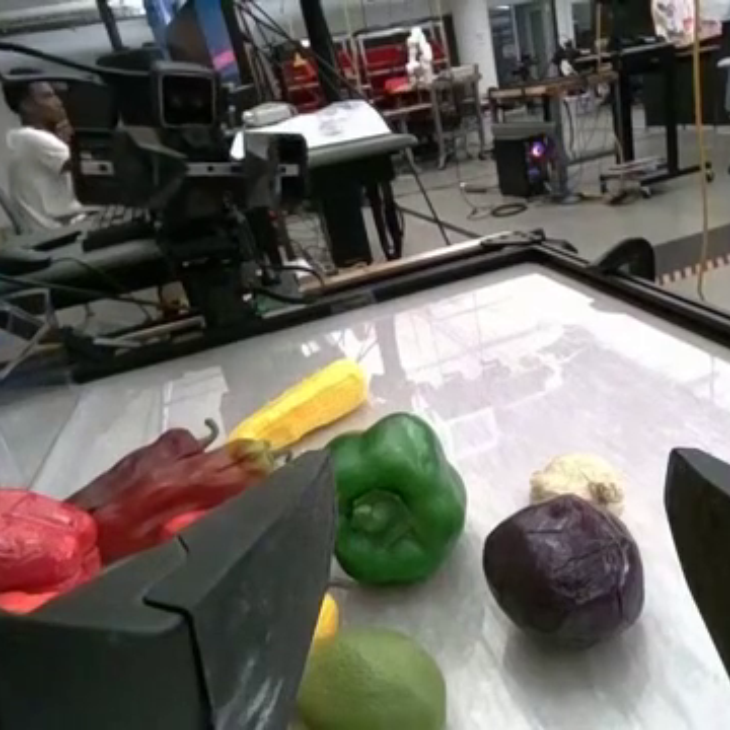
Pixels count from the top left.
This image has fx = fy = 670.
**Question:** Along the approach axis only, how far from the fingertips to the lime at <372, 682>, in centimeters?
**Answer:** Around 9.1 centimeters to go.

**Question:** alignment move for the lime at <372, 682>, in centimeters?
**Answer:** The offset is 3.8 centimeters to the left and 13.6 centimeters down.

